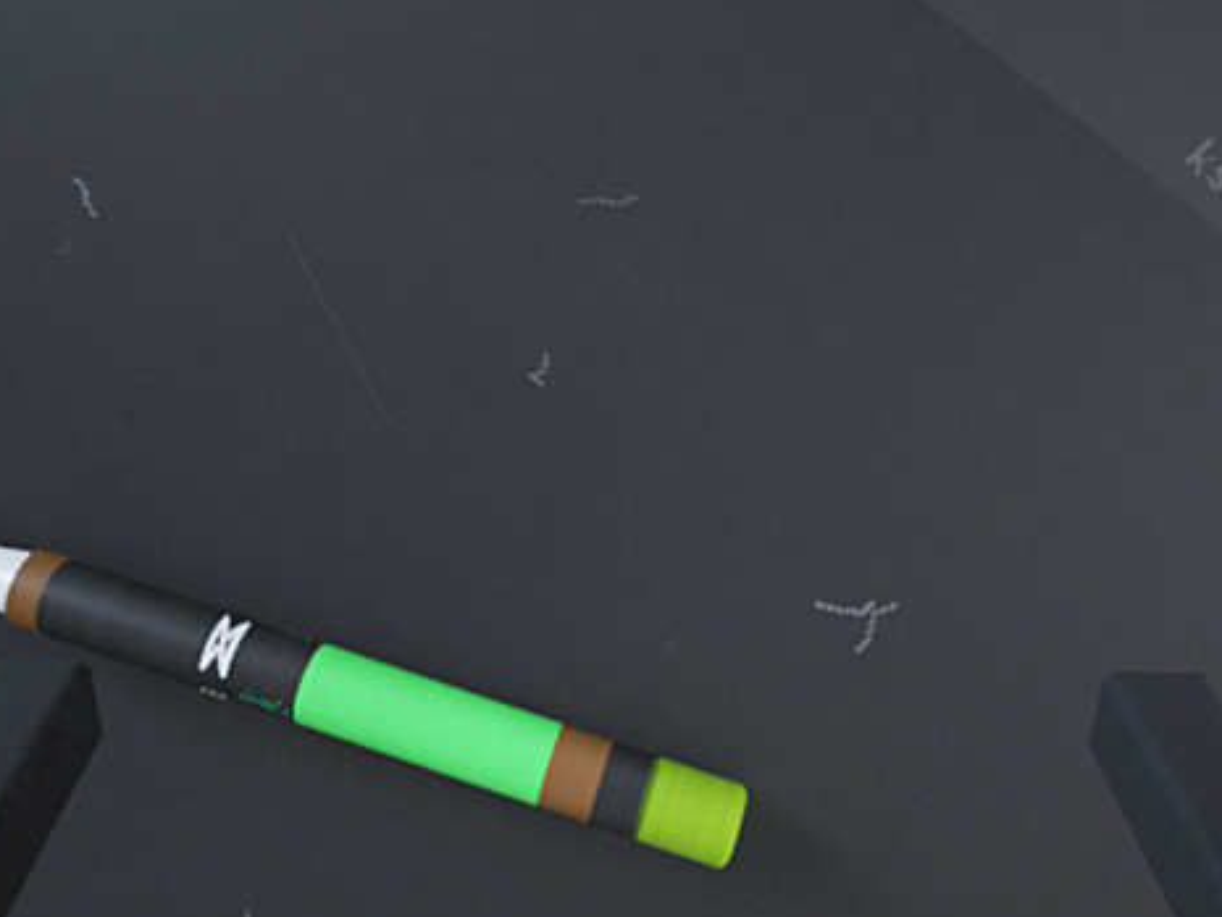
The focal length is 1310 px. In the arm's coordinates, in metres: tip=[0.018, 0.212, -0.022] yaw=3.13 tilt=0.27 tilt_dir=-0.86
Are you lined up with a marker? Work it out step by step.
Marker: pixel (348, 694)
Going straight down, the gripper lands at: (672, 521)
Error right in the picture: about -0.048 m
Error up in the picture: about -0.028 m
Picture right, in the arm's axes = (cos(yaw), sin(yaw)) = (cos(3.13), sin(3.13)) = (-1.000, 0.012)
Picture up, in the arm's axes = (-sin(yaw), cos(yaw)) = (-0.012, -1.000)
Move = error right * picture right + error up * picture up = -0.048 * (-1.000, 0.012) + (-0.028) * (-0.012, -1.000) = (0.048, 0.027) m
Goal = tip + move = (0.018, 0.212) + (0.048, 0.027) = (0.066, 0.239) m
Distance to move = sqrt(0.048^2 + 0.027^2) = 0.055 m
Lined up (within 0.02 m)? 0.055 >= 0.02, so no
